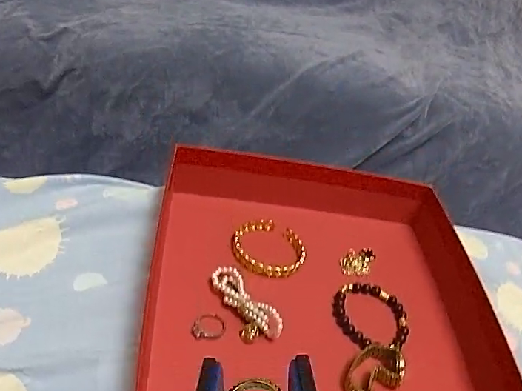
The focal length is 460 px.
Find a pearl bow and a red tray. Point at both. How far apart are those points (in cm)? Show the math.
Pearl bow: pixel (245, 307), depth ~ 31.0 cm
Red tray: pixel (493, 333), depth ~ 29.6 cm
Gap in the image plane ~ 17.8 cm
Depth gap = 31.0 - 29.6 = 1.4 cm
Distance = sqrt(gap in the image plane**2 + depth gap**2) = sqrt(17.8**2 + 1.4**2) = 17.9 cm
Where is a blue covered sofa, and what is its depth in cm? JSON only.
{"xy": [182, 7], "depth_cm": 81.5}
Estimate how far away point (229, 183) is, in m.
0.39
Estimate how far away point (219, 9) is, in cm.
83.8
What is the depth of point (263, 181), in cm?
39.5
